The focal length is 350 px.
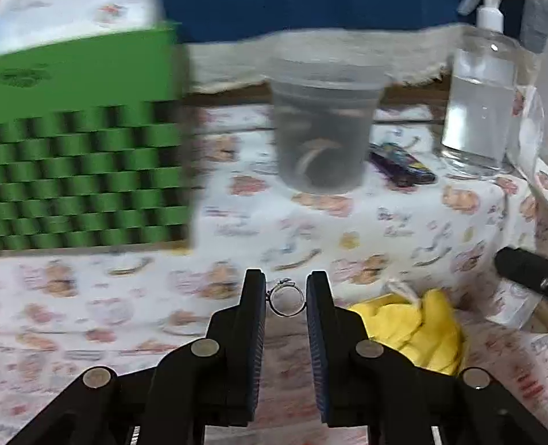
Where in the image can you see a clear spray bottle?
[481, 93]

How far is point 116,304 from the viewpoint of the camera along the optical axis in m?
0.27

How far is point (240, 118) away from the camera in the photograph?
0.33 meters

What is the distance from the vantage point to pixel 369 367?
7.5 centimetres

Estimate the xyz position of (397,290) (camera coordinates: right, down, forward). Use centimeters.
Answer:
(11.5, 6.5, 31.3)

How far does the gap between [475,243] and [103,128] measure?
1.141 ft

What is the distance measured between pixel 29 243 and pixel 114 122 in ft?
0.37

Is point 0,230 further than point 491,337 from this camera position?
No

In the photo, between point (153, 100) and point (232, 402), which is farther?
point (153, 100)

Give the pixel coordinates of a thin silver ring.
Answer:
(286, 300)

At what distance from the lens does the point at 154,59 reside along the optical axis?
0.522ft

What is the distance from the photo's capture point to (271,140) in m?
0.34

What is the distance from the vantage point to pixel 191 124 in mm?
317

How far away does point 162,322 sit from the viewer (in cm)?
28.5

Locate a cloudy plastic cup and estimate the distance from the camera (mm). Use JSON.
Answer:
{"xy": [320, 130], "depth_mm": 252}

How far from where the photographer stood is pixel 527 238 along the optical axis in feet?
1.13

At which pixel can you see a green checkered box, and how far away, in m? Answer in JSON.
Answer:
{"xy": [65, 156], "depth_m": 0.176}

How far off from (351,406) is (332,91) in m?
0.21

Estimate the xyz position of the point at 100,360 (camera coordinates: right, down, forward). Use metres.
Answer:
(-0.163, 0.133, 0.287)

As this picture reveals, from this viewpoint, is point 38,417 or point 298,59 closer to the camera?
point 38,417

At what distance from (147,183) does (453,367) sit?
267 mm
